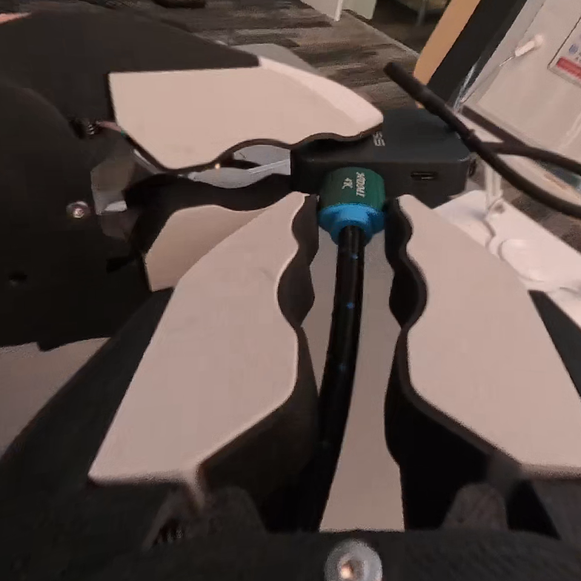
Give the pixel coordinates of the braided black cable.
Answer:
(341,329)

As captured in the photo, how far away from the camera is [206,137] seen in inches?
5.44

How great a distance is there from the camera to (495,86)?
0.370 meters

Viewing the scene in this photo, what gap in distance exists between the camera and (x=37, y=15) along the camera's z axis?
0.367ft

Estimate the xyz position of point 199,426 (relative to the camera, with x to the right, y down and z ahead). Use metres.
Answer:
(-0.012, 0.018, 0.074)

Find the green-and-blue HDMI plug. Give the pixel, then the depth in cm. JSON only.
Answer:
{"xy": [349, 191], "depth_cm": 13.8}

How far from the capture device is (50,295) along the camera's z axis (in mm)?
146

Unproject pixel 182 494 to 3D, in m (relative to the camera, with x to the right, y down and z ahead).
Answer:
(-0.013, 0.025, 0.069)

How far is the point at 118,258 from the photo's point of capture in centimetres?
15.6

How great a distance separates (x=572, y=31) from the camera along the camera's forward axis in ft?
1.071

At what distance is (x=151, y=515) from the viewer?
6.6 centimetres

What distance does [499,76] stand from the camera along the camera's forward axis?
36.7cm

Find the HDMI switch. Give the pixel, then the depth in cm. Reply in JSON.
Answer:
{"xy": [392, 156], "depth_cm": 15.4}
